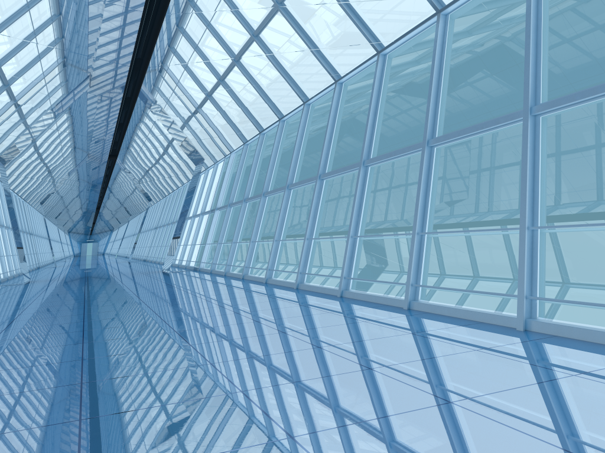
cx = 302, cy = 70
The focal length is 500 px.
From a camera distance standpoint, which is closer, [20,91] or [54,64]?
[54,64]

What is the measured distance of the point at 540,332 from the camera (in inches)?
185

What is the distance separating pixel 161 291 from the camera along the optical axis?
1120 centimetres

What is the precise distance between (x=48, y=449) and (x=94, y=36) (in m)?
4.93

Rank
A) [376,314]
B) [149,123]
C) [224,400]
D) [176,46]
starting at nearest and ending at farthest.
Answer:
[224,400] < [376,314] < [176,46] < [149,123]

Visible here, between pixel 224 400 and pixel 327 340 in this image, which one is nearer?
pixel 224 400

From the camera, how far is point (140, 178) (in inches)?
863

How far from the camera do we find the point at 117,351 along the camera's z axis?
4.97 metres

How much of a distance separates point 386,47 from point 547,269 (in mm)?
43540

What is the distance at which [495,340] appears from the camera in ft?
14.7

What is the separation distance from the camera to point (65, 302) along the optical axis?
1000 cm

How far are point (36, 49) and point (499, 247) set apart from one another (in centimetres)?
4390

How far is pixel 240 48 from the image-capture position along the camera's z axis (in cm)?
779

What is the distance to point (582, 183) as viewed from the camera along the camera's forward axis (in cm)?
4809

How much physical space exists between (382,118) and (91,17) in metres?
36.4

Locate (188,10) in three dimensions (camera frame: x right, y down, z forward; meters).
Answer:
(-1.35, -0.72, 5.94)

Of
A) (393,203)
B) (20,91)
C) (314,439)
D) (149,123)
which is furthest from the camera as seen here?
(393,203)

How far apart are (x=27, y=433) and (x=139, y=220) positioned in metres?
56.9

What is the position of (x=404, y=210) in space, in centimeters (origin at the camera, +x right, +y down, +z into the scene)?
(775, 1066, 3803)

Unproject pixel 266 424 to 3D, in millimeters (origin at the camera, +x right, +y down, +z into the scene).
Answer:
(-199, 1971, 2785)

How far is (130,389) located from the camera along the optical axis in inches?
143

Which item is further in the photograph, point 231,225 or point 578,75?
point 578,75

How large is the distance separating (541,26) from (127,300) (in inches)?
349
